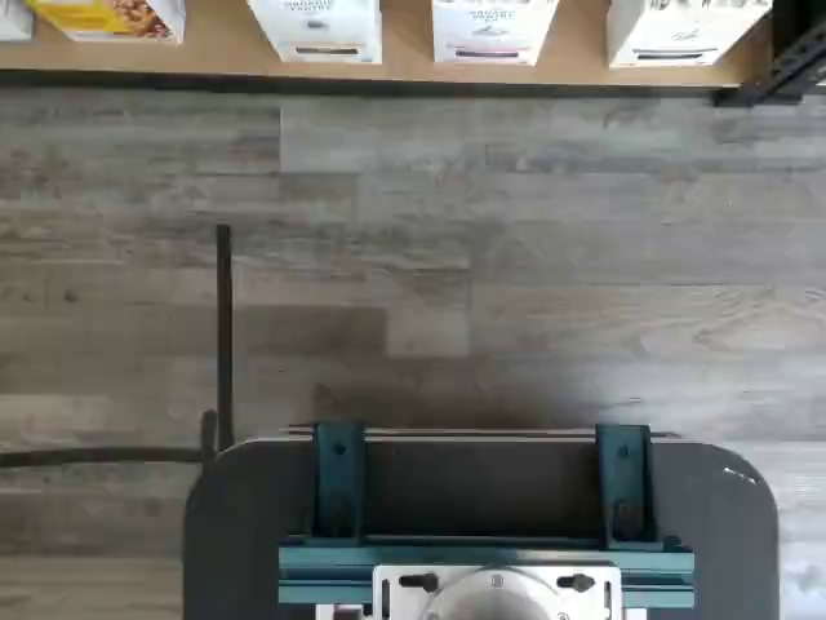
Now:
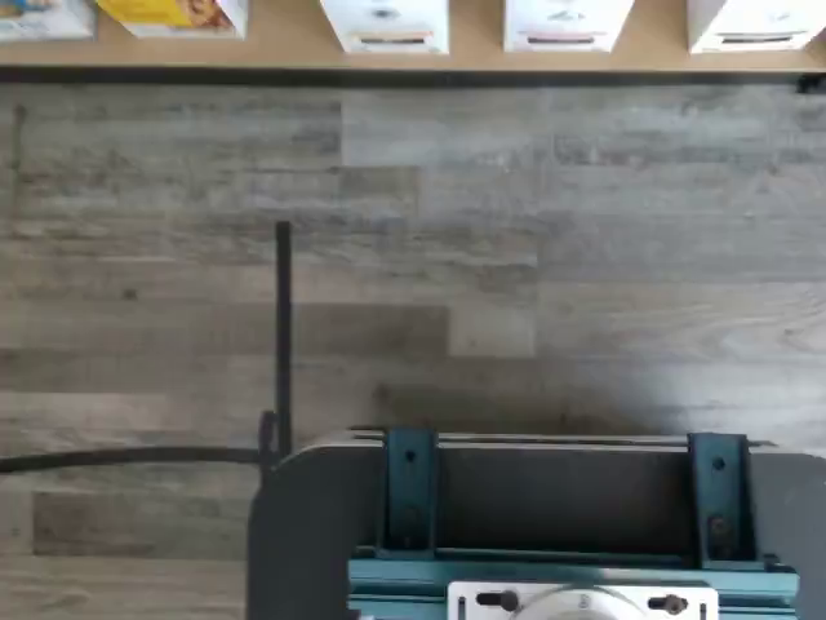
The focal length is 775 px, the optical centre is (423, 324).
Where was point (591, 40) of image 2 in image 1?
[516, 54]
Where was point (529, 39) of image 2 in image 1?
[458, 52]
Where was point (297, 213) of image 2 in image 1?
[237, 217]
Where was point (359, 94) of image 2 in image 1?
[297, 102]
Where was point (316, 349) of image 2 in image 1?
[256, 350]
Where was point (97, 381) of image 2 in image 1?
[37, 383]
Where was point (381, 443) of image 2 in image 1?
[310, 437]
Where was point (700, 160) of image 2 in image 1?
[622, 169]
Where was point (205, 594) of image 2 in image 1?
[147, 591]
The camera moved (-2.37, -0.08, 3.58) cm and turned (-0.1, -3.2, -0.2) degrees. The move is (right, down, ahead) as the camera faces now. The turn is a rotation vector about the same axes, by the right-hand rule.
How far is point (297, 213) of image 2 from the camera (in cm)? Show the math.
In image 1: (237, 217)
Lens distortion: small
Without the rotation = (237, 217) rotated by (0.1, 3.2, 0.2) degrees = (283, 216)
Parallax in x = 283 - 297 = -14 px
Pixels from centre = 283 - 423 = -140 px
Depth = (focal length * move right - pixels from centre * move ahead) / parallax = (775 * (-2.37) - (-140) * 3.58) / (-14) = (-1836.75 - (-501.2)) / (-14) = -1335.55 / (-14) = 95.4 cm
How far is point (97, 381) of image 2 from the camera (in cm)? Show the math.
In image 1: (37, 383)
Lens distortion: small
Without the rotation = (37, 383) rotated by (0.1, 3.2, 0.2) degrees = (89, 379)
Parallax in x = 89 - 97 = -8 px, too small to triangulate
Estimated depth ~ 99.3 cm
